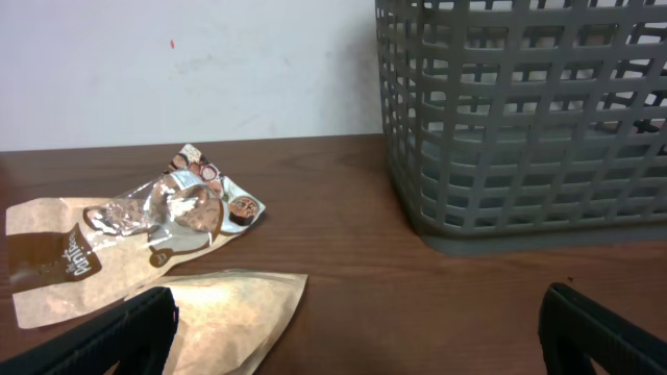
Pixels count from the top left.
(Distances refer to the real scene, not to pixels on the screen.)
What distance is there between the spot at column 435, row 191 and the spot at column 409, row 215? A rough figure will do. Write numbers in words.
Ten centimetres.
Quick one: the spot at column 409, row 215 nearer the lens than the spot at column 28, row 286? (yes/no)
No.
For this image, determine the depth of the spot at column 435, row 191. A rough figure will do. Write numbers in words.
Thirty-one centimetres.
Tell me how far into the scene the spot at column 150, row 70 sits, measured from the camera. A rough figure will do. Write numbers in words.
Fifty-five centimetres.
How far from the spot at column 184, row 250 is the spot at column 485, row 15? A rough figure will do. Write numbers in words.
Thirty-four centimetres.
How far back from the lens is the spot at column 485, row 15? A rough figure will do. Write numbers in words.
Twenty-one centimetres.
Check whether the distance from the camera to the spot at column 184, row 250 is below 20 centimetres. (yes/no)
No.
Could you tell me how far apart the spot at column 150, row 70 and the spot at column 565, row 211 really are? A rough figure will do. Write numbers in words.
Sixty-one centimetres.
